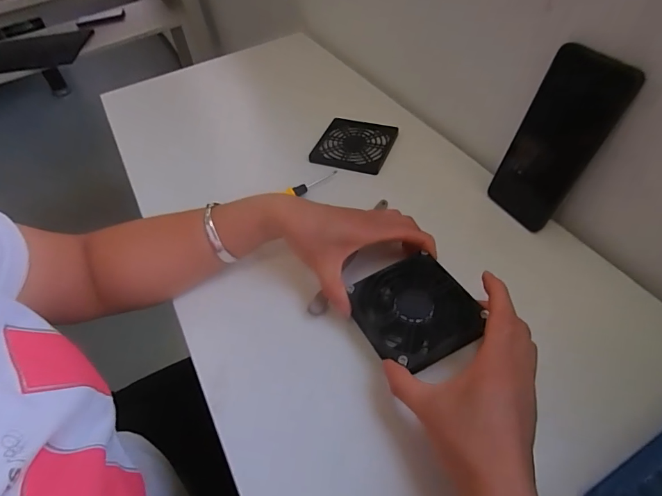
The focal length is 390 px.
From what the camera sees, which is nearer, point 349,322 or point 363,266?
point 349,322

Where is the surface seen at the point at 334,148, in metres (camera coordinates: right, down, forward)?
(0.004, -0.134, 0.551)

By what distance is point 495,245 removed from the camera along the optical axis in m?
0.444

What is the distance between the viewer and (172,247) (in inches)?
15.75

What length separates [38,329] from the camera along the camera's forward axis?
0.921 ft

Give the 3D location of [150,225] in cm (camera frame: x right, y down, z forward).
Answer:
(-18.2, -2.2, 39.4)

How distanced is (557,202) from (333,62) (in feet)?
1.539

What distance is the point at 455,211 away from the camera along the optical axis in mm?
482

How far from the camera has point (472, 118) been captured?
79.9 cm

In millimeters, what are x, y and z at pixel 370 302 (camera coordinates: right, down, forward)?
(36, 50, 357)

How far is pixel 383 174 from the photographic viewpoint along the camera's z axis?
1.720ft

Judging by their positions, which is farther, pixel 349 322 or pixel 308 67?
pixel 308 67

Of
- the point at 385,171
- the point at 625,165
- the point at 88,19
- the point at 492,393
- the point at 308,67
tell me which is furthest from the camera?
the point at 88,19

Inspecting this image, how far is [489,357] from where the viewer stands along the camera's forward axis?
0.270 metres

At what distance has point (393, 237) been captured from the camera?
36.9cm

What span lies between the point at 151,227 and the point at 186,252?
0.042m

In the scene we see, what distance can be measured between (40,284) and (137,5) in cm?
147.8

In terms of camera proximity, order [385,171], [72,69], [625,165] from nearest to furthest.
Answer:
[625,165] → [385,171] → [72,69]

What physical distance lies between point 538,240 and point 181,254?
37.5cm

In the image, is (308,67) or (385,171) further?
(308,67)

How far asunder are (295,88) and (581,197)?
518 mm

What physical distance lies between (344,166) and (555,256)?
0.265 meters

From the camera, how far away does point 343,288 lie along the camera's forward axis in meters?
0.356
